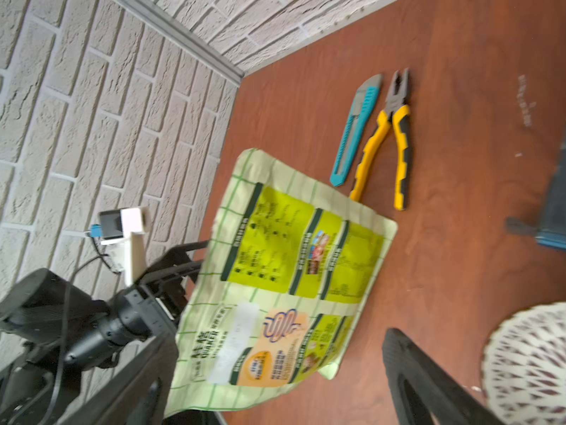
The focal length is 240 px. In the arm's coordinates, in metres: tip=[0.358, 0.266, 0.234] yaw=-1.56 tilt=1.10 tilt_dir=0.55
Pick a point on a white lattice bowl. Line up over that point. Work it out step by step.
White lattice bowl: pixel (559, 353)
Spot straight below the gripper: (441, 331)
Offset right in the image: about 0.076 m
Offset up in the image: about -0.011 m
Image right, in the arm's axes = (cos(yaw), sin(yaw)) = (cos(-1.56), sin(-1.56)) = (0.011, -1.000)
Image up, in the arm's axes = (-sin(yaw), cos(yaw)) = (1.000, 0.011)
Move = offset right * image right + offset up * image up = 0.076 * (0.011, -1.000) + (-0.011) * (1.000, 0.011) = (-0.010, -0.076) m
Goal = tip + move = (0.358, 0.266) + (-0.010, -0.076) = (0.348, 0.190) m
Distance to move = sqrt((-0.010)^2 + (-0.076)^2) = 0.077 m
Lined up already (within 0.02 m)? 0.077 >= 0.02, so no
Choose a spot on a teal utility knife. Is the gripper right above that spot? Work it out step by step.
Teal utility knife: pixel (368, 92)
Spot straight below the gripper: (441, 331)
Offset right in the image: about -0.024 m
Offset up in the image: about 0.302 m
Image right, in the arm's axes = (cos(yaw), sin(yaw)) = (cos(-1.56), sin(-1.56)) = (0.011, -1.000)
Image up, in the arm's axes = (-sin(yaw), cos(yaw)) = (1.000, 0.011)
Move = offset right * image right + offset up * image up = -0.024 * (0.011, -1.000) + 0.302 * (1.000, 0.011) = (0.302, 0.027) m
Goal = tip + move = (0.358, 0.266) + (0.302, 0.027) = (0.660, 0.293) m
Distance to move = sqrt(0.302^2 + 0.027^2) = 0.303 m
Lined up (within 0.02 m)? 0.303 >= 0.02, so no
